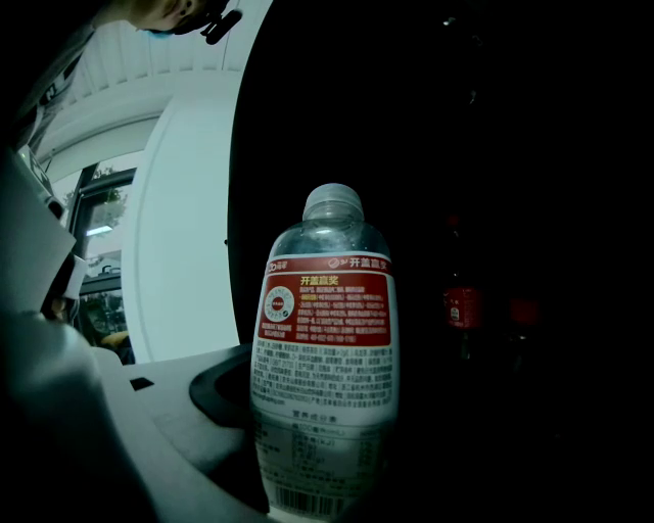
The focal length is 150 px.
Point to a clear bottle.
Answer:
[325,348]

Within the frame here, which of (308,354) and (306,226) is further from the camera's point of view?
(306,226)

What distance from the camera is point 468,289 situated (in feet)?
0.388

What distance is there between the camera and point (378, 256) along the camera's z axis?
0.076 metres

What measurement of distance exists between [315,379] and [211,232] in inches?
11.32

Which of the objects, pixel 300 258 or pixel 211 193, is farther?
pixel 211 193

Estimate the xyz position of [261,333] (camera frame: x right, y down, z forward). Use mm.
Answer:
(-33, 36, 70)

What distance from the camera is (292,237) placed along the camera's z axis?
0.091 metres

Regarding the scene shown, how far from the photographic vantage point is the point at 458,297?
0.127 metres

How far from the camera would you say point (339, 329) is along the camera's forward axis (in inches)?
2.48

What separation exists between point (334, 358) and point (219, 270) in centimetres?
24.9

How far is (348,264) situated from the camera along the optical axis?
0.074 metres

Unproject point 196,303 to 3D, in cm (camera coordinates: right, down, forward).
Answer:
(-23.4, 7.4, 22.3)

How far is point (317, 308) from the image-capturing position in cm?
6.9

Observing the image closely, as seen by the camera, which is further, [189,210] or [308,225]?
[189,210]

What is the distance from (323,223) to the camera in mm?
94

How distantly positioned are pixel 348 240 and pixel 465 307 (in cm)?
14.2

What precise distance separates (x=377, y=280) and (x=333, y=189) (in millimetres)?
75
